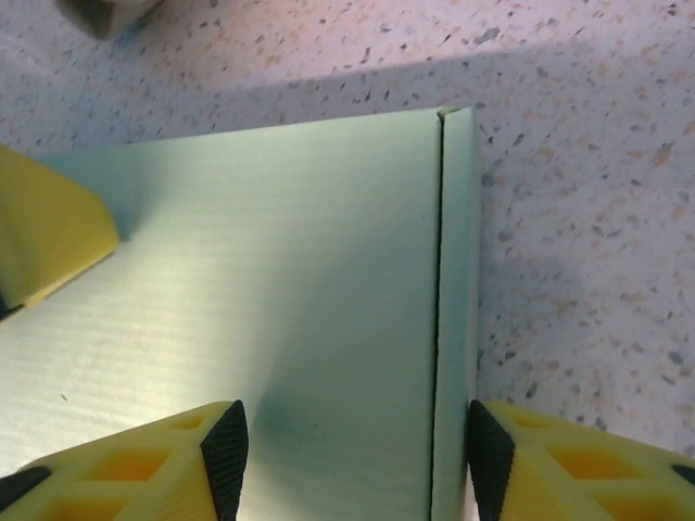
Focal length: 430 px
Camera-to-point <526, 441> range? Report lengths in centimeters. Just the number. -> 7.0
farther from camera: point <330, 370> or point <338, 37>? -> point <338, 37>
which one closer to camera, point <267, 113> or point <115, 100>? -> point <267, 113>
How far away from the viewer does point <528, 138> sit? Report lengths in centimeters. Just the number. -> 12.1
